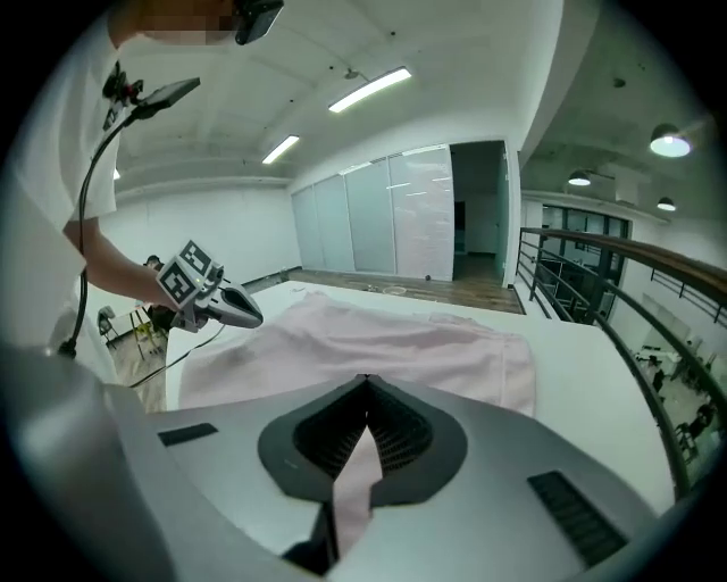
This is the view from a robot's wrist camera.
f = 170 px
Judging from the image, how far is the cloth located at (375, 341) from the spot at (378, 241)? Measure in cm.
333.5 centimetres.
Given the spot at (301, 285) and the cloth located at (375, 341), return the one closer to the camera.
The cloth located at (375, 341).
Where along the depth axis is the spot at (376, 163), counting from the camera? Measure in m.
2.803 metres.
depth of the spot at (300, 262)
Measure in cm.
518.3 centimetres.
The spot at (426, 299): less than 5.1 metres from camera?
Yes.
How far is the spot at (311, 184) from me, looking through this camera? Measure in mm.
3856 millimetres.
